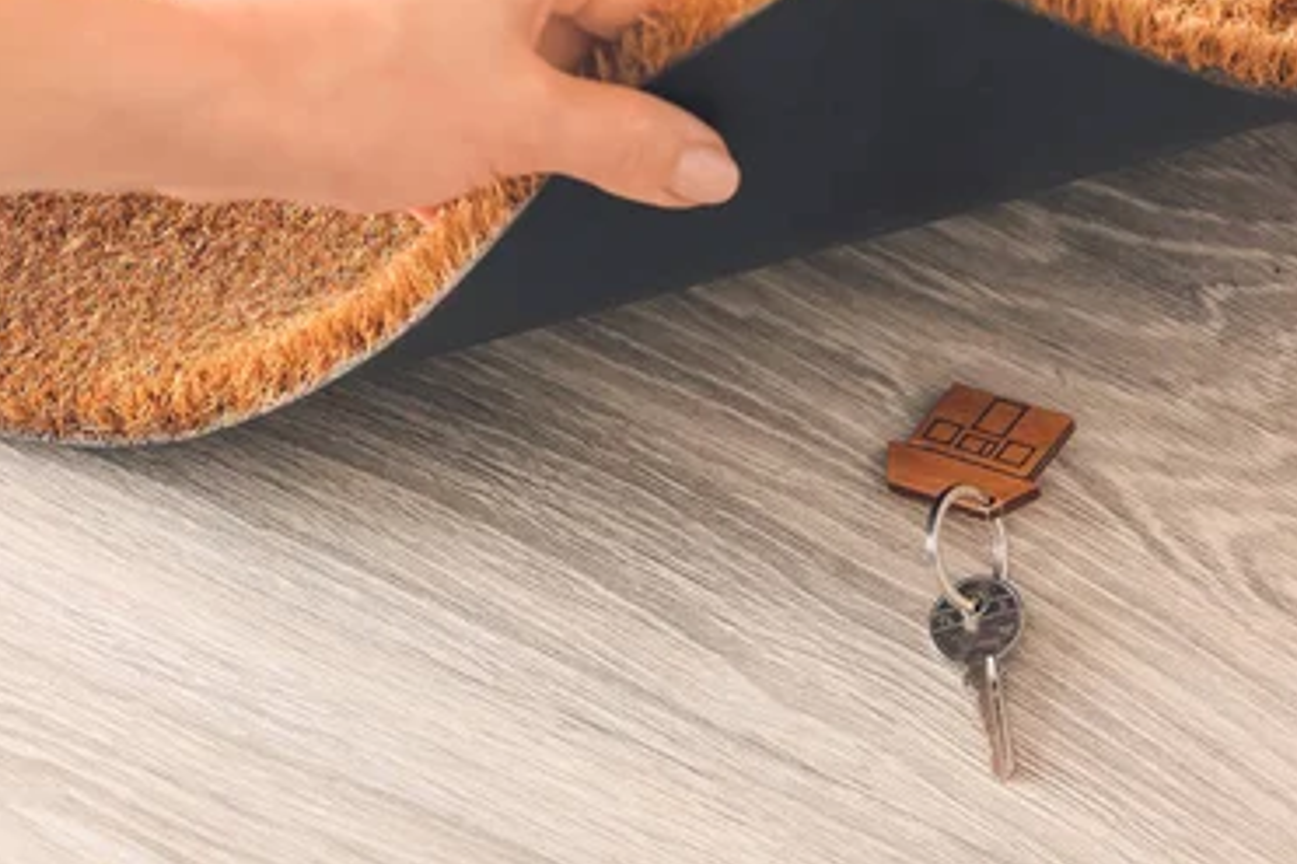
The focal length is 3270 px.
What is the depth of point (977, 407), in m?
0.847
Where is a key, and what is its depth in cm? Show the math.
Pixel: (984, 655)
Endpoints: (973, 582), (1001, 778)
Size in the image = √((1001 − 973)² + (778 − 582)²) = 198 px
Actual size ≈ 4.9 cm
Depth = focal length × actual size / size in the image = 3270 × 4.9 / 198 = 80.9 cm
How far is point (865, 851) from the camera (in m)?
0.801
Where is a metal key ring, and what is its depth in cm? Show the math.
Pixel: (994, 536)
Endpoints: (966, 487), (970, 613)
Size in the image = √((970 − 966)² + (613 − 487)²) = 126 px
Actual size ≈ 3.2 cm
Depth = focal length × actual size / size in the image = 3270 × 3.2 / 126 = 83.0 cm
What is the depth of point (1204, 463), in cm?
83.4
